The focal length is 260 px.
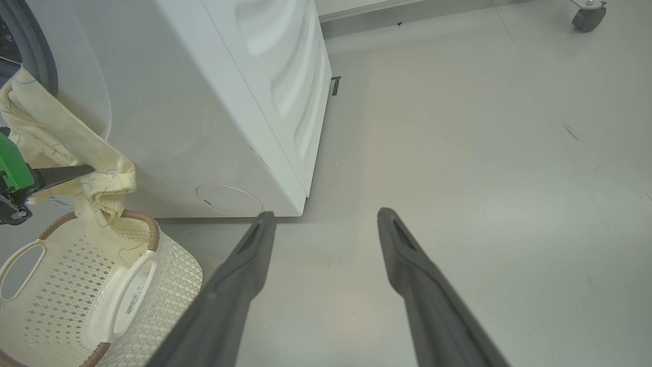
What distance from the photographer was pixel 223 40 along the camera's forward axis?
0.950ft

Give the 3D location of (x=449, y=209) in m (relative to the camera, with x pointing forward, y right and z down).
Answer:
(0.447, 0.217, 0.045)

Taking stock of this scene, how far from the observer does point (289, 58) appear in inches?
18.41

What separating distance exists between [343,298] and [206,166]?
0.288m

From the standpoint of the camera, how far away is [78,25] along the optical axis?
0.228m

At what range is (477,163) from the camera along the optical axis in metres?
0.490

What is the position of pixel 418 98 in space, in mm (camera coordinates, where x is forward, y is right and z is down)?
(646, 227, -207)

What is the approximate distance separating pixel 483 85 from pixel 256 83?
1.787ft

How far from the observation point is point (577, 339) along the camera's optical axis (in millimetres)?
294

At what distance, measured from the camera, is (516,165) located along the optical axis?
1.533 ft

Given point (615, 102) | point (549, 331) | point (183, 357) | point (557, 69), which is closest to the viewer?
point (183, 357)

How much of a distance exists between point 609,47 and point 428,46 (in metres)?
0.422

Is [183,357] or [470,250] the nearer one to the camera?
[183,357]

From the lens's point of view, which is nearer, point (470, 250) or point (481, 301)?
point (481, 301)

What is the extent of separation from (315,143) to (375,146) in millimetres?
135

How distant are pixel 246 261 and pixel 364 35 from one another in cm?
99.3

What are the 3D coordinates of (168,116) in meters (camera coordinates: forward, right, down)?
(0.305, -0.182, -0.077)

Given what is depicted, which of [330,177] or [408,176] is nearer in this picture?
[408,176]

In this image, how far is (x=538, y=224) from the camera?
0.394 metres

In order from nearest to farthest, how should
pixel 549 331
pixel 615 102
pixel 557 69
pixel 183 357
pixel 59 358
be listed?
pixel 183 357
pixel 549 331
pixel 59 358
pixel 615 102
pixel 557 69

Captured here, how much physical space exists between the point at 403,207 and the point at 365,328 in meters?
0.218

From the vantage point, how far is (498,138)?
51.3cm

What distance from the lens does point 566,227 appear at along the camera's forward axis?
0.379m
